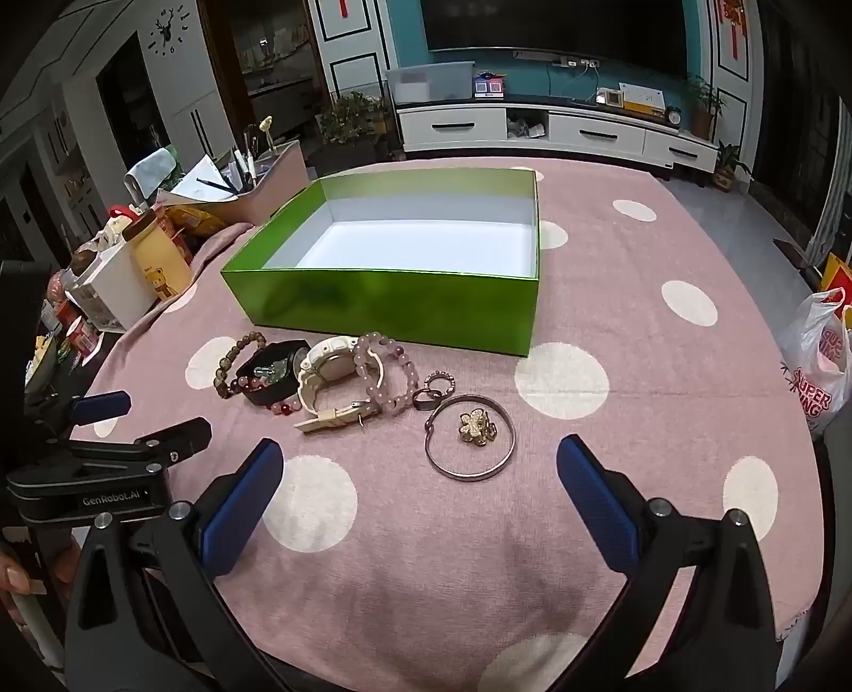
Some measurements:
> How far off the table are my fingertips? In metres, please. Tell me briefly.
I'd estimate 0.079 metres.
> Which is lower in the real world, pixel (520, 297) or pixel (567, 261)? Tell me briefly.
It's pixel (567, 261).
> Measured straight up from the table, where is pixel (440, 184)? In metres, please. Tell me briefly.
Its height is 0.051 metres.
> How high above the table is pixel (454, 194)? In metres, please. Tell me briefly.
Its height is 0.038 metres.
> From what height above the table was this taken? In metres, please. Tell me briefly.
It's 0.200 metres up.
